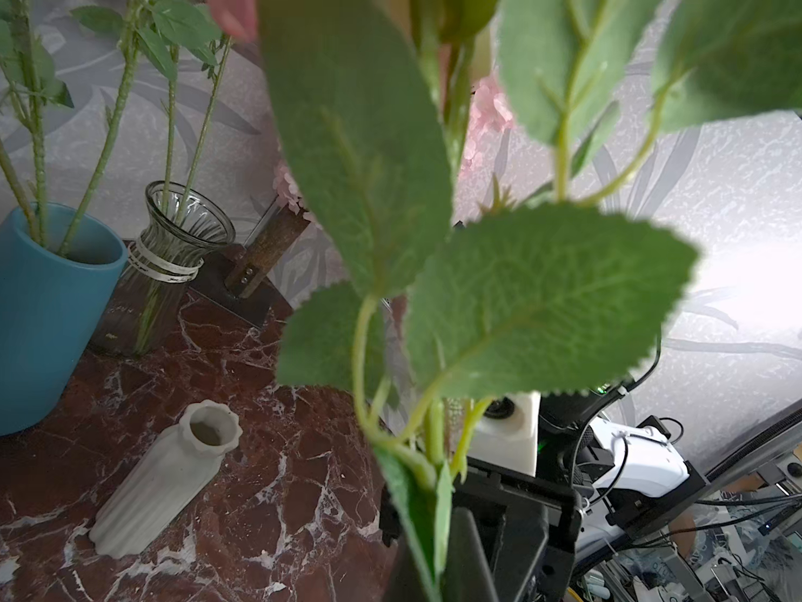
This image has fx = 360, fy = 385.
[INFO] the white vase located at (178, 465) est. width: 5.5 centimetres
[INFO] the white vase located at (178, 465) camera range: 31.3 centimetres
